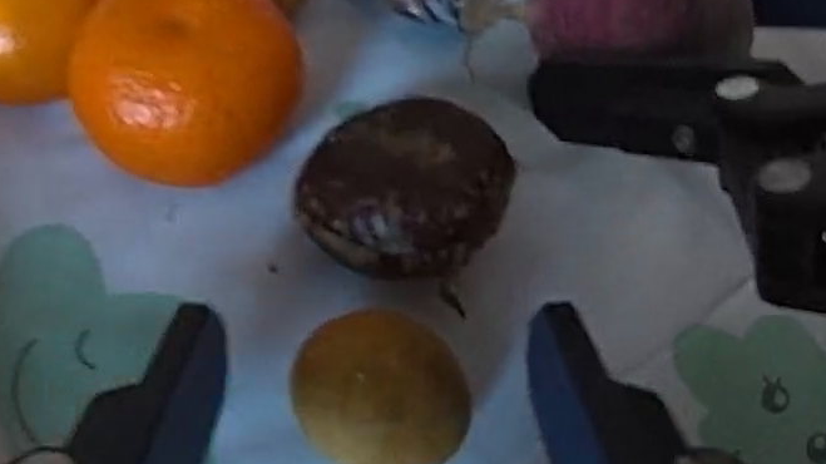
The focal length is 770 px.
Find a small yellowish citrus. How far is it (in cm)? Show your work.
Pixel: (381, 391)
Endpoints: (300, 426), (460, 365)
Apparent span = √((460 - 300)² + (426 - 365)²) = 171 px
Physical span ≈ 2.6 cm
Distance = focal length × physical span / apparent span = 770 × 2.6 / 171 = 11.7 cm
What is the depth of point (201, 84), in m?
0.14
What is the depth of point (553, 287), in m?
0.14
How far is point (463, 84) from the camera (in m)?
0.18
